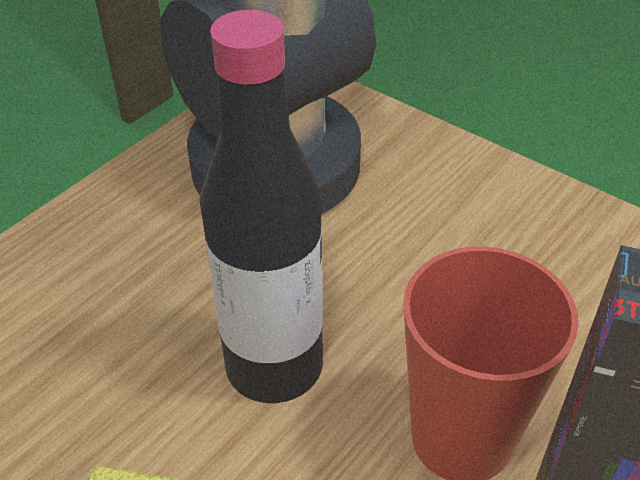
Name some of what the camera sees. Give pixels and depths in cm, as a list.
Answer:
- cup (481, 334): 44.6 cm

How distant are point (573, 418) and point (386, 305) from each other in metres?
0.21

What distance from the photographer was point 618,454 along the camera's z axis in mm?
339

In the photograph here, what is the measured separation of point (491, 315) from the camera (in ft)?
1.43

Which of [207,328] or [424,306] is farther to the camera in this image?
[207,328]

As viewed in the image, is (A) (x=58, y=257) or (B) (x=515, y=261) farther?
(A) (x=58, y=257)

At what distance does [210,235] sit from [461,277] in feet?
0.42

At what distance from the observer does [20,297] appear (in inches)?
21.29

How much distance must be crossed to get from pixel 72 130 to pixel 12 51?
18.20 inches

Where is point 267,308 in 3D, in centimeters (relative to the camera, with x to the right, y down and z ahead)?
(-2.7, 3.5, 42.0)

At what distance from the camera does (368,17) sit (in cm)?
53.6

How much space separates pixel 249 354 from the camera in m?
0.45

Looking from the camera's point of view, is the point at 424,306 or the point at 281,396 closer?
the point at 424,306

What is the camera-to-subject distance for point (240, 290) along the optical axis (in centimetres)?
41.3

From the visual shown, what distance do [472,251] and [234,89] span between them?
0.15m

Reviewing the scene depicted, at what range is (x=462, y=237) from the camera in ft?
1.89

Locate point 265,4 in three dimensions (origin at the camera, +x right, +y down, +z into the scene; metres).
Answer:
(-0.032, -0.139, 0.484)

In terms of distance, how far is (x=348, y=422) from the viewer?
472 millimetres
